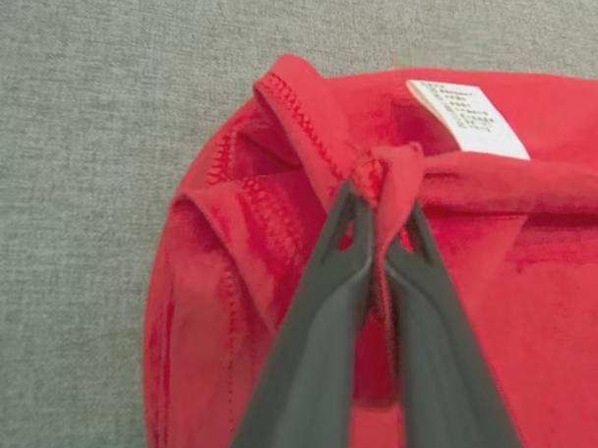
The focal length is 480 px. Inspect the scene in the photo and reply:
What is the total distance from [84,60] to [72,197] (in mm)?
42

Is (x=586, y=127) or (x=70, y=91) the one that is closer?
(x=70, y=91)

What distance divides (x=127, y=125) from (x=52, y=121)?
1.9 cm

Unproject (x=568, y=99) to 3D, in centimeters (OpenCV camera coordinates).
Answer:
(10.3, -4.7, 16.9)

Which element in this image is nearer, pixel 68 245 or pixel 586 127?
pixel 68 245

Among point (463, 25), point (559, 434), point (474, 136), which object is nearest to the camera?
point (474, 136)

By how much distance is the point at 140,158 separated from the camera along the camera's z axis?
14.1 centimetres

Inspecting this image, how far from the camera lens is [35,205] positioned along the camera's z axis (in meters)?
0.133

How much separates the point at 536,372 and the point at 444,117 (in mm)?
91

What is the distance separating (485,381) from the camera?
2.52 inches

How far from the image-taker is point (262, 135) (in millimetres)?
133

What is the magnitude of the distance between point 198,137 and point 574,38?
17.5cm

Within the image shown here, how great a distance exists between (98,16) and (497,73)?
0.139 metres

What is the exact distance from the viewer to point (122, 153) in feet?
0.462

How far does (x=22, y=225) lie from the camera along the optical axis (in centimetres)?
13.1

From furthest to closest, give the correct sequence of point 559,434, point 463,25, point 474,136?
point 463,25
point 559,434
point 474,136

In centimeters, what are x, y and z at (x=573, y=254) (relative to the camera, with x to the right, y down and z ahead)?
(10.0, 1.2, 16.7)

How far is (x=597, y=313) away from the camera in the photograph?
0.161 m

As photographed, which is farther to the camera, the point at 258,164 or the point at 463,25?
the point at 463,25

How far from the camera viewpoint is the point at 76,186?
0.136 meters

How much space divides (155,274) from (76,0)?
9.0cm

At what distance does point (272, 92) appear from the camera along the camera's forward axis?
0.121 metres

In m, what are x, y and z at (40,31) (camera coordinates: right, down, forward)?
(-0.076, -0.057, 0.144)
